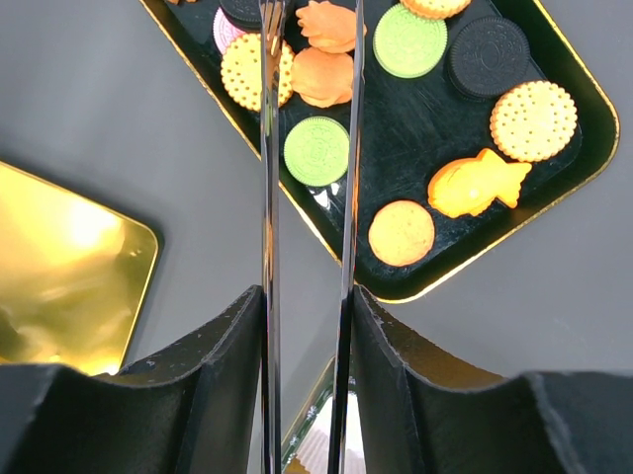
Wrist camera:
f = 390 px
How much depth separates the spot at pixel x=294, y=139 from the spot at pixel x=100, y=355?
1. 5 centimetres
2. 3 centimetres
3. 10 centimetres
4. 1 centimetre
1.
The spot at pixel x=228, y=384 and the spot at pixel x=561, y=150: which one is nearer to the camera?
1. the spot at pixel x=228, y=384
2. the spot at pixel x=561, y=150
1.
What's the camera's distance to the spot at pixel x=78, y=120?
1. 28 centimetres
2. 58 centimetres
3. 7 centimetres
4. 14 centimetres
1.
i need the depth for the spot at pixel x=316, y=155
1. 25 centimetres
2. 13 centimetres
1.
